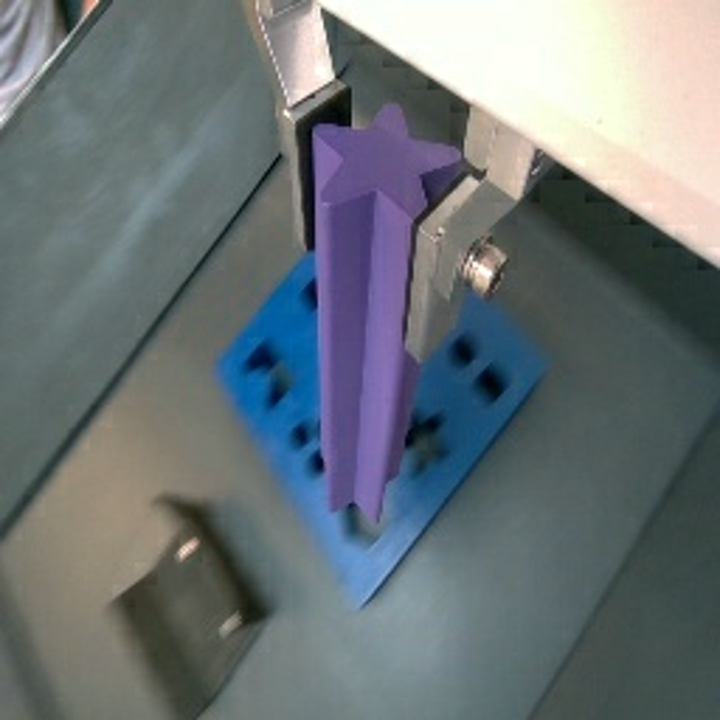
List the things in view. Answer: A purple star-shaped bar, metal gripper fingers, a blue board with holes, a dark metallic block-like object and grey surfaces are in view.
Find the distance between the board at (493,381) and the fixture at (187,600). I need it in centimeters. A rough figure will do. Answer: Approximately 35 cm.
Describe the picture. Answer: A gripper holds a long purple star-shaped piece above a blue board with cut-out holes on a grey surface, with a blurry metallic object nearby.
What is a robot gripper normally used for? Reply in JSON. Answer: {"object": "robot gripper", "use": "grasping, holding and moving objects"}
